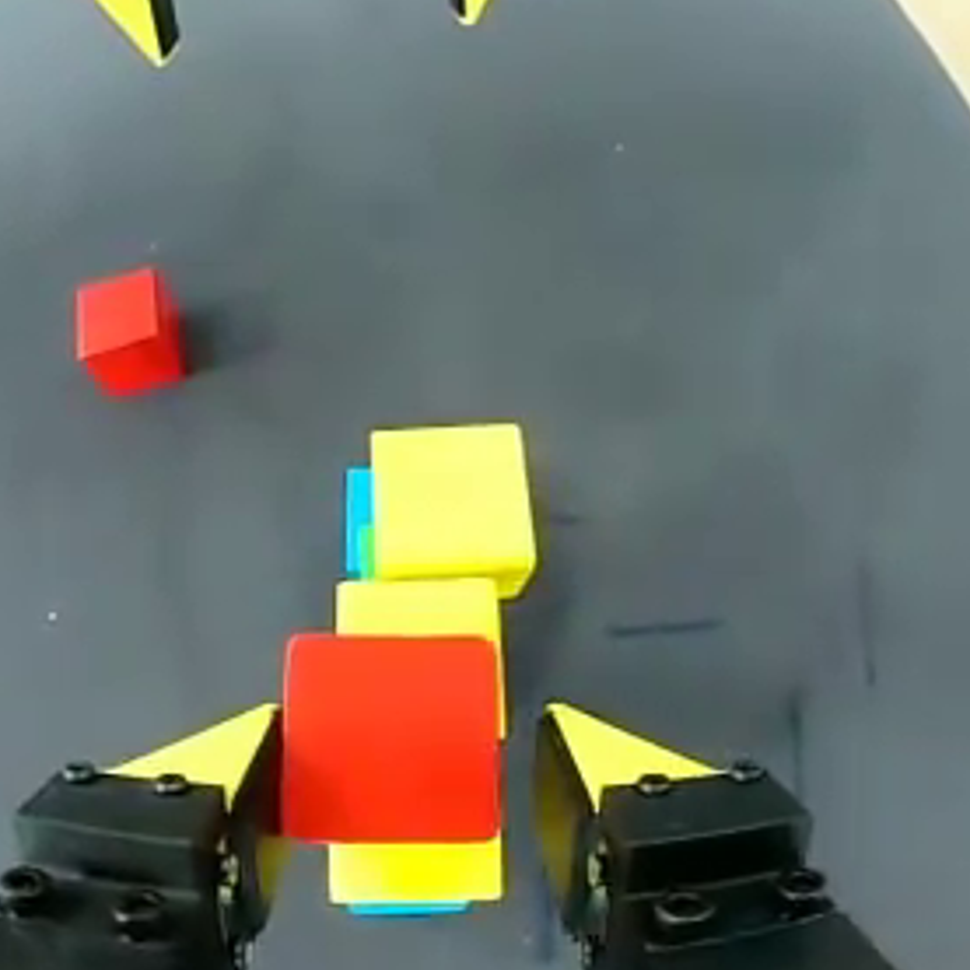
To get the yellow cube located at (453, 509) sharp after focusing on the red cube located at (124, 316), would the focus have to move closer in?
yes
A vertical partition drawn in the image halfway between the red cube located at (124, 316) and the yellow cube located at (453, 509) splits the picture in two. Which part holds the red cube located at (124, 316): left or right?
left
